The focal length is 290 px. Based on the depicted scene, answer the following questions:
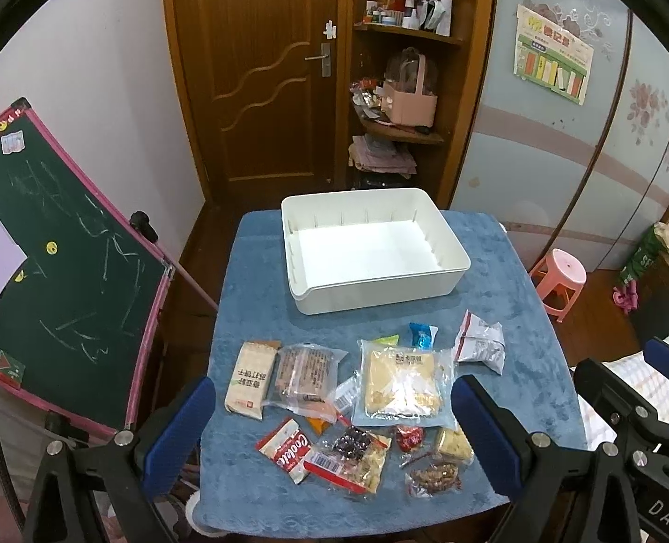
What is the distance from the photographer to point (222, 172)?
1.649 m

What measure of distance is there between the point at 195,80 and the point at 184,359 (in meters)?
1.438

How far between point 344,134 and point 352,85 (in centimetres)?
33.2

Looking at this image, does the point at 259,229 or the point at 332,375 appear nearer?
the point at 332,375

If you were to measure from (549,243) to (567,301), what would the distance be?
351 mm

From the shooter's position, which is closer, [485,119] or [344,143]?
[485,119]

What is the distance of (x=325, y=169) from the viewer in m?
1.723

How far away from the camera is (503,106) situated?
2.669 ft

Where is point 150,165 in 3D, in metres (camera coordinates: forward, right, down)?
(1.054, -0.827, -0.502)

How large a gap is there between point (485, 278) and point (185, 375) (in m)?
1.176

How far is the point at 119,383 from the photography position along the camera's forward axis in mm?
458

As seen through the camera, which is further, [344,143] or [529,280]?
[344,143]

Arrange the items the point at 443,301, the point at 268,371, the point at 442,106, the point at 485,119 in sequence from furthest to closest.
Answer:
the point at 442,106
the point at 485,119
the point at 443,301
the point at 268,371

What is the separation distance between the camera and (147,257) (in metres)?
0.648

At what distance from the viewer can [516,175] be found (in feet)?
3.453

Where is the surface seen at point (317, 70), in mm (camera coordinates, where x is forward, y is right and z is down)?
(1241, -82, -1057)

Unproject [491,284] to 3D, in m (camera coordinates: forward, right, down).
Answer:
(0.560, 0.341, 0.022)

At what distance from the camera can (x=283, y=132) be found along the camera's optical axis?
59.46 inches

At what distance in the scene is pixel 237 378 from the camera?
0.408 meters

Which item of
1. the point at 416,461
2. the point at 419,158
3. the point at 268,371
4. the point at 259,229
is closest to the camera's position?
the point at 416,461

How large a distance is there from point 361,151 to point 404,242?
2.906 feet

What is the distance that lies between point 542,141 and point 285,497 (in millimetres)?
1442

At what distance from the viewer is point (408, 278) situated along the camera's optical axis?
46.0 cm
